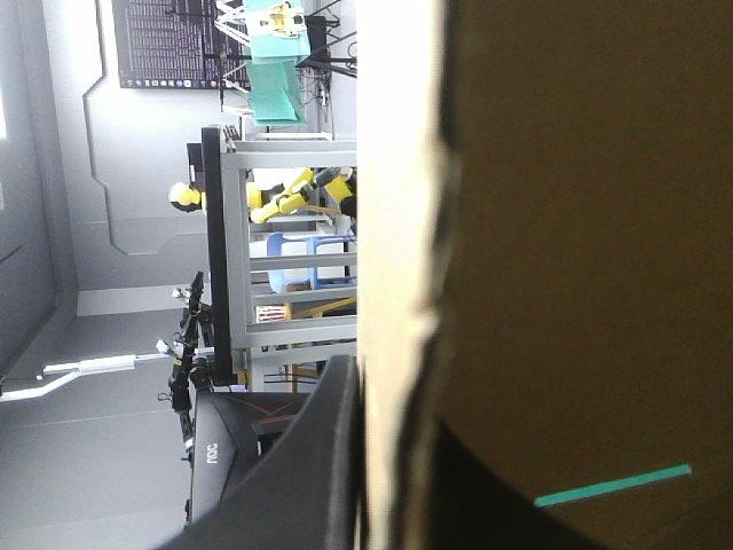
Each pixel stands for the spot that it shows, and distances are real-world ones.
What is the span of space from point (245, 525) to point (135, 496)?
10.227ft

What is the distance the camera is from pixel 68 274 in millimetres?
4615

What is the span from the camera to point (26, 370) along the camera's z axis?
4.04 m

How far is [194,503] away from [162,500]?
1680 millimetres

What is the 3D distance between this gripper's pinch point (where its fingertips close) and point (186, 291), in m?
2.28

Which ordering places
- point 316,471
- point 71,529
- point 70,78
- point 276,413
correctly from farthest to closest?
point 70,78
point 71,529
point 276,413
point 316,471

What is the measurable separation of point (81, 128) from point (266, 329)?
3.23 metres

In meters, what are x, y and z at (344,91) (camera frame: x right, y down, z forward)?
(-0.141, -1.246, 4.531)

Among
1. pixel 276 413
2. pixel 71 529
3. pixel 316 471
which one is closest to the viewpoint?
pixel 316 471

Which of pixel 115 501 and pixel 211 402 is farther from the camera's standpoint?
pixel 115 501

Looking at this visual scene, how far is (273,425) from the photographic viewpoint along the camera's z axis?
1.44 meters

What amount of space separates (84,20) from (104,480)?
3092 mm

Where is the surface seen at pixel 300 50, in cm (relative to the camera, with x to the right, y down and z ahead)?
(-33.2, -106.5, 308.7)

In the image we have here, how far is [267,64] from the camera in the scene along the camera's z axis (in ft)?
10.49

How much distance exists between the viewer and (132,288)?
186.88 inches

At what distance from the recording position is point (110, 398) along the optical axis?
3392 millimetres

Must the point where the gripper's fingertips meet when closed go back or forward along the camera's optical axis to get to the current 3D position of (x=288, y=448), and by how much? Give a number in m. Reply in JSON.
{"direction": "back", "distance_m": 0.039}

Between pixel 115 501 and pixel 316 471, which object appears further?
pixel 115 501

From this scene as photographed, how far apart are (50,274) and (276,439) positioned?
3935 mm

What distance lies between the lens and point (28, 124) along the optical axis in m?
4.21

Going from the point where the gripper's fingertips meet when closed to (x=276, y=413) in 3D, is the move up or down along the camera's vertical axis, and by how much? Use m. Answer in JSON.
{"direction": "down", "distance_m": 0.425}

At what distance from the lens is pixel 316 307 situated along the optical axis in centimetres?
302.8

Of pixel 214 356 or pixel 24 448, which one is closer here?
pixel 214 356

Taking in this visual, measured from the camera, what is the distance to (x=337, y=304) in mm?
3076

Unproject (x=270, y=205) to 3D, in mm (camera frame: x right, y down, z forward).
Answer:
(-537, -243, 3340)

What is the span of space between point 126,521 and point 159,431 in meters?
0.58

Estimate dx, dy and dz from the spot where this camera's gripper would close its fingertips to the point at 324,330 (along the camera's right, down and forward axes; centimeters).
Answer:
(-13.0, 25.9, 183.5)
